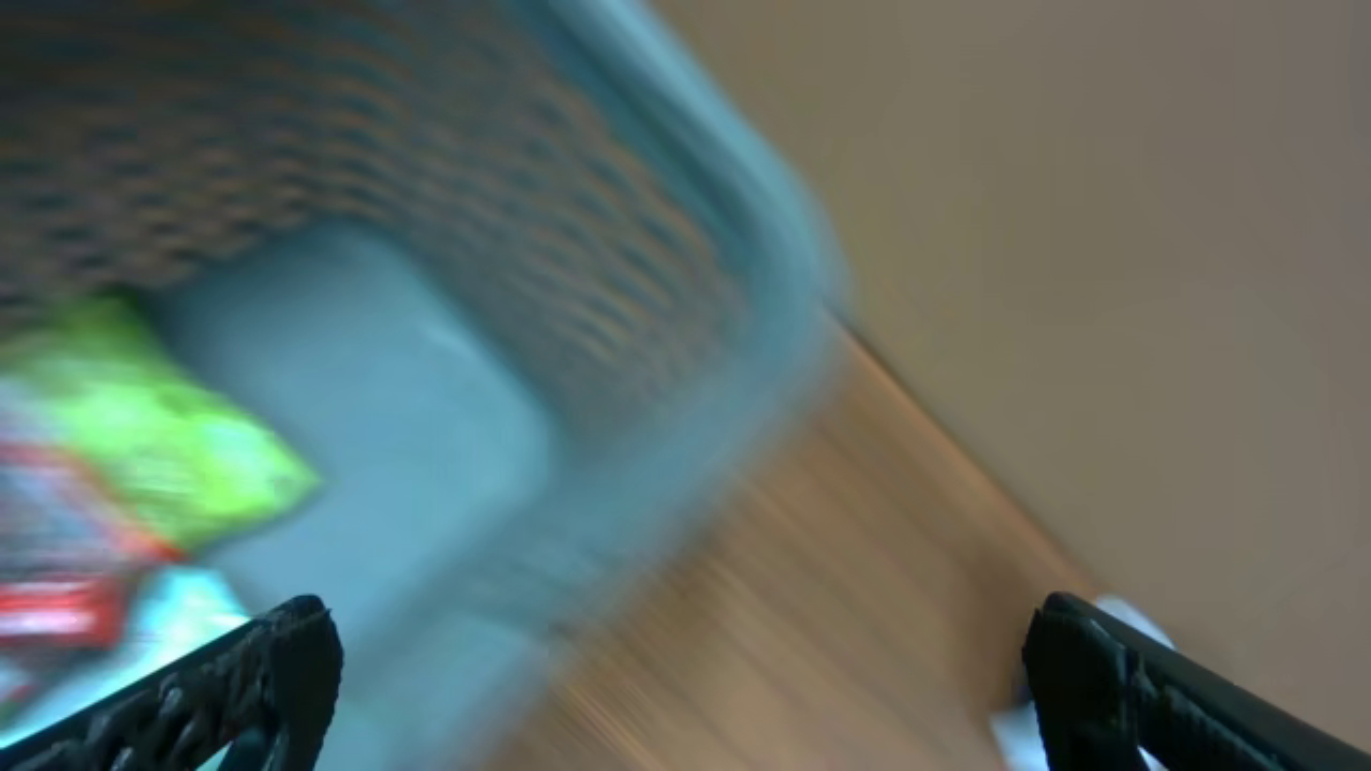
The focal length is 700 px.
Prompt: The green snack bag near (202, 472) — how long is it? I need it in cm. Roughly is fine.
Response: Estimated 14cm.

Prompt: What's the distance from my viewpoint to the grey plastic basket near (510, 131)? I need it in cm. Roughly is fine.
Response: About 31cm from the camera.

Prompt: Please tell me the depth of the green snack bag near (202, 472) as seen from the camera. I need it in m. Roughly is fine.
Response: The depth is 0.35m.

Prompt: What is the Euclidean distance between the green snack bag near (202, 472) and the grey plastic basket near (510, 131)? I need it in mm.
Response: 232mm

